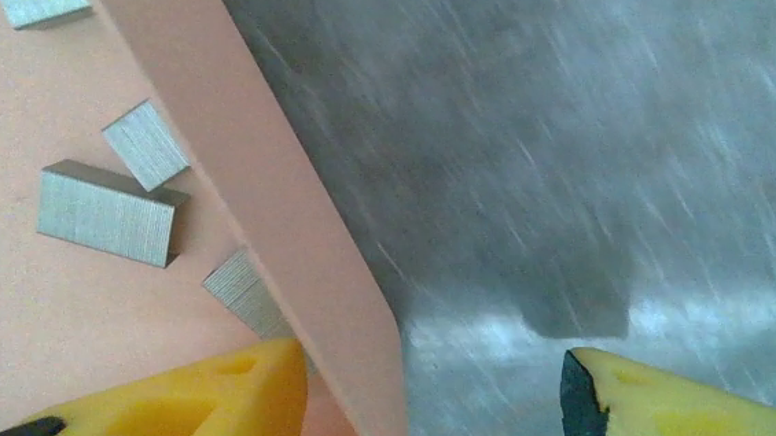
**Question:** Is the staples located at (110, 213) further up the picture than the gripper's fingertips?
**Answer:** yes

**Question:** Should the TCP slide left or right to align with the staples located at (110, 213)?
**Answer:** left

